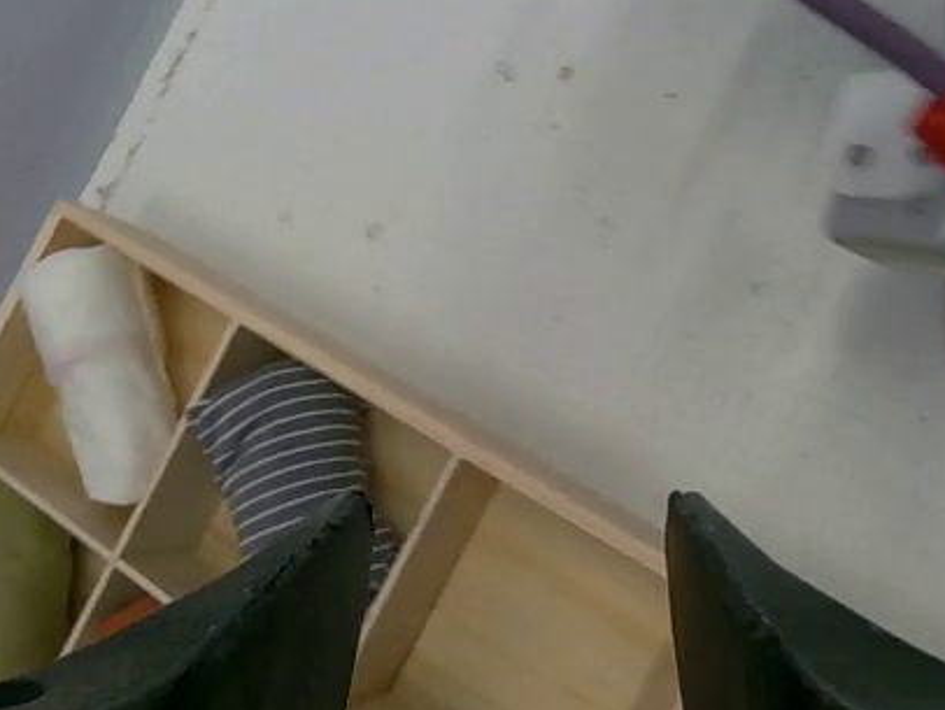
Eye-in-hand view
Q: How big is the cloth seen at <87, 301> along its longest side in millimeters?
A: 104 millimetres
